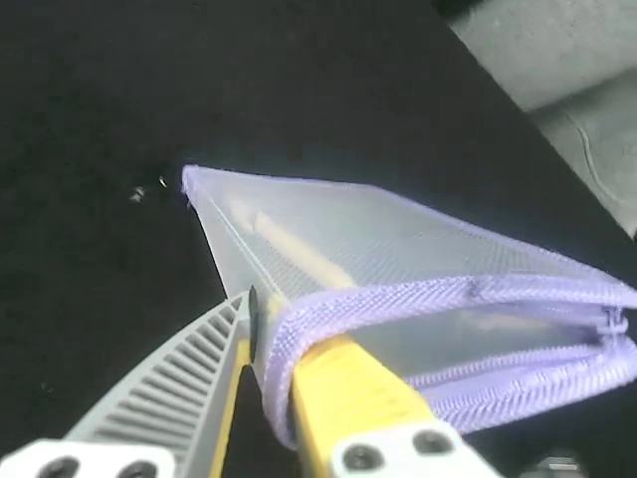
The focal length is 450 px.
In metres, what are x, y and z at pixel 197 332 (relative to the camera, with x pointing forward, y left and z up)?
(0.110, 0.027, -0.024)

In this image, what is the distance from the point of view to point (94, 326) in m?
0.26

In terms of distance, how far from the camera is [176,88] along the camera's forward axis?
291mm

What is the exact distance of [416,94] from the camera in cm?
34.0

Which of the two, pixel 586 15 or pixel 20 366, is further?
pixel 586 15

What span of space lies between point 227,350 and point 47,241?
0.20m

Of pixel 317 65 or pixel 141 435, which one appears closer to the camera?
pixel 141 435

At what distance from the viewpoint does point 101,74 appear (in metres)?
0.28

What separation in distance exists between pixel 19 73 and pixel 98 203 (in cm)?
8.9

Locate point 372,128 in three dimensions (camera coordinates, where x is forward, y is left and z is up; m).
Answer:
(0.326, -0.047, 0.075)

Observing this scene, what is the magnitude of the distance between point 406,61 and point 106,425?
0.33 meters

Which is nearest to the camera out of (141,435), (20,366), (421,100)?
(141,435)

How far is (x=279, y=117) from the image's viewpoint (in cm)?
30.7

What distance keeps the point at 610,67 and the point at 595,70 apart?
0.01m

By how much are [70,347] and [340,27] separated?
27.5 centimetres

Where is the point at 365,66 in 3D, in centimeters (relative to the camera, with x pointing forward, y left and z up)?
(33.1, -4.3, 12.2)

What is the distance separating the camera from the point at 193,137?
11.40 inches

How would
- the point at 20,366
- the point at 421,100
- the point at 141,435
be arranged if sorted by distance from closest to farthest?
the point at 141,435, the point at 20,366, the point at 421,100

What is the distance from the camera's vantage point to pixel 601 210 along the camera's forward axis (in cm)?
37.1

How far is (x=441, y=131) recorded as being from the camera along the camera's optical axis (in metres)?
0.34

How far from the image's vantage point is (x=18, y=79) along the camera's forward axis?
0.871 ft

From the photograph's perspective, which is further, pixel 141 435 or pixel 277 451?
pixel 277 451

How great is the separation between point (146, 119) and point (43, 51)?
70 mm
